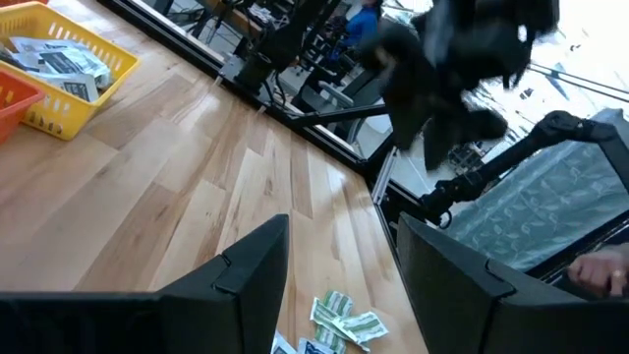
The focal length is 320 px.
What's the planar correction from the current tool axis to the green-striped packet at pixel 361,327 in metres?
right: 0.042; down: 0.236
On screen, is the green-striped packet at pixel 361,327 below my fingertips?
yes
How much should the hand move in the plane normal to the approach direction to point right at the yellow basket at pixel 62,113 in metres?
left: 0.243; up: 0.014
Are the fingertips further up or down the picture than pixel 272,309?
up
